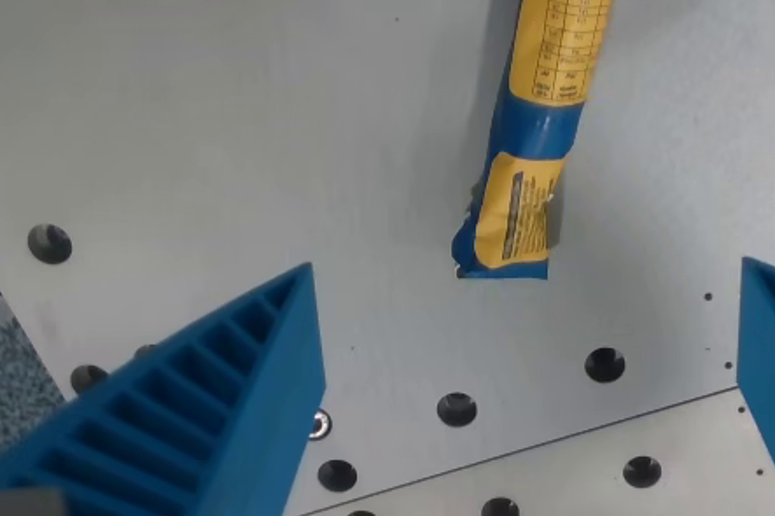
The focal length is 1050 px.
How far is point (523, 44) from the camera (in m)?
0.382
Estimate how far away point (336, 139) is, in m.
0.426
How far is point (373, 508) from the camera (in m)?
0.504
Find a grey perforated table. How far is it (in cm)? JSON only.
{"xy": [217, 72], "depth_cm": 41.3}
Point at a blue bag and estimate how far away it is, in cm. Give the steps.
Position in the image: (550, 81)
Endpoints: (505, 75), (587, 95)
Apparent size = √((587 − 505)² + (95 − 75)²) = 84 px
Physical size ≈ 3.1 cm
Distance = focal length × physical size ÷ apparent size = 1050 × 3.1 ÷ 84 = 38.8 cm
